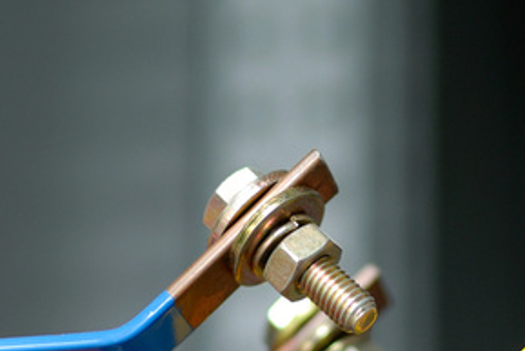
the brass nut at (235, 199) actual length (centimetres): 2
the bolt thread at (338, 295) breadth (centimetres): 1
the bolt thread at (338, 295) depth value (centimetres): 48
